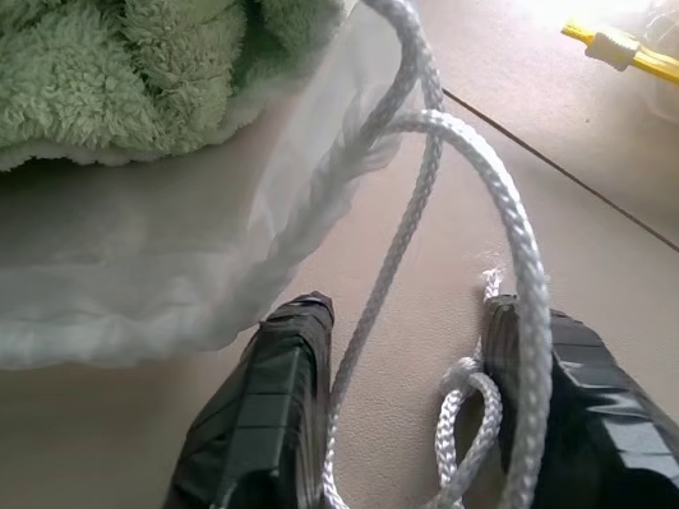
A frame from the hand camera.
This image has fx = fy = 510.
How far away does point (509, 222) sit from the point where this was shot?
1: 62 mm 2: 22 mm 3: 37 mm 4: 13 mm
1: 62 mm
Which sits further from the lens, point (309, 374) or point (356, 439)?
1: point (309, 374) 2: point (356, 439)
2: point (356, 439)
Would you say point (646, 189) sits under 59 mm away from the camera?
1: No 2: Yes
1: No
Is point (457, 255) or is point (386, 505) the farther one from the camera?
1: point (386, 505) 2: point (457, 255)
2: point (457, 255)
Estimate depth: point (499, 91).
1: 280 mm 2: 170 mm
2: 170 mm
Give me the direct distance from point (509, 222) to point (457, 255).
1: 127 mm 2: 63 mm
2: 63 mm
